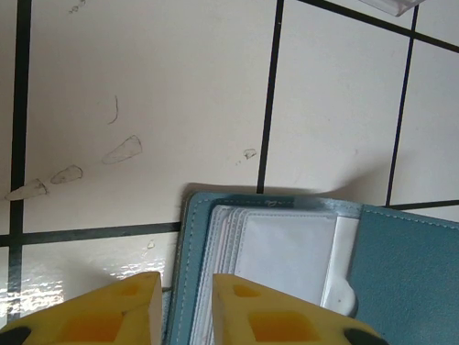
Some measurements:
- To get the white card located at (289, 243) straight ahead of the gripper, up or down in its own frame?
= down
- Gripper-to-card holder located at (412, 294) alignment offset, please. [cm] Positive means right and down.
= [+11, +6]
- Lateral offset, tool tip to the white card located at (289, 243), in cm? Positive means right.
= +4
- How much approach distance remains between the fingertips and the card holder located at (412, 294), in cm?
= 5
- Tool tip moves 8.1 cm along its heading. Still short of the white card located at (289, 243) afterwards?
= No.
